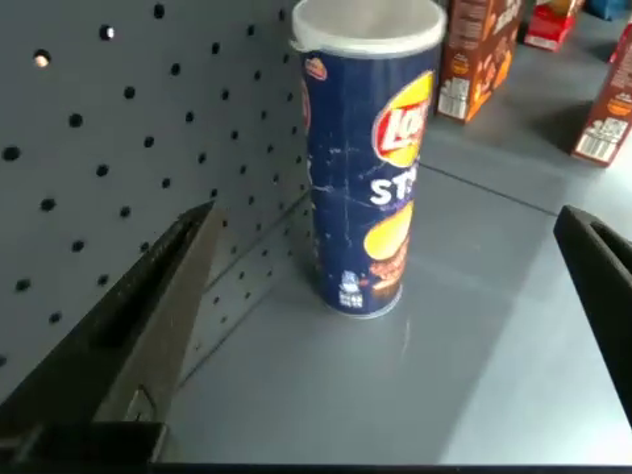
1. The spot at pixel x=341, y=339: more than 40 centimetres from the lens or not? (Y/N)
N
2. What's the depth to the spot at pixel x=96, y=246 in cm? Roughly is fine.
approx. 19 centimetres
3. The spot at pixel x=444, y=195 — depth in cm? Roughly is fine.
approx. 40 centimetres
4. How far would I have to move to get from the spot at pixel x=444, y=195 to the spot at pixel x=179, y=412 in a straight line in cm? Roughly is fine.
approx. 29 centimetres
